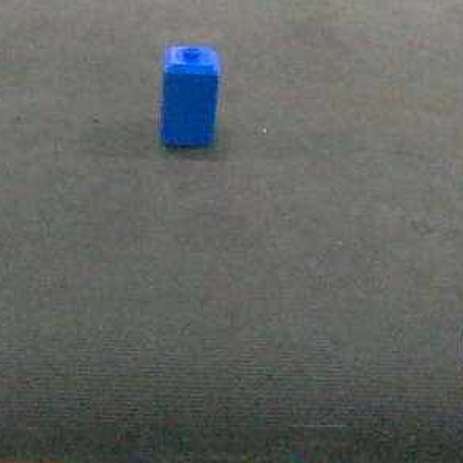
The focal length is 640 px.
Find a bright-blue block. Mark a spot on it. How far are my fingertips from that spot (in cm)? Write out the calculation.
Where the fingertips would meet: pixel (219, 284), depth: about 10.0 cm
Bright-blue block: pixel (186, 112), depth: about 53.2 cm
Ahead = object depth - fingertip depth = 53.2 - 10.0 = 43.2 cm
Right of the fingertips: about 1.0 cm
Down from the fingertips: about -4.6 cm
Straight-line distance = sqrt(ahead^2 + right^2 + down^2) = sqrt(43.2^2 + 1.0^2 + (-4.6)^2) = 43.5 cm
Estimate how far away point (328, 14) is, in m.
0.873
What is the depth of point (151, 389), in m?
0.349
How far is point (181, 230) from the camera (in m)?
0.451
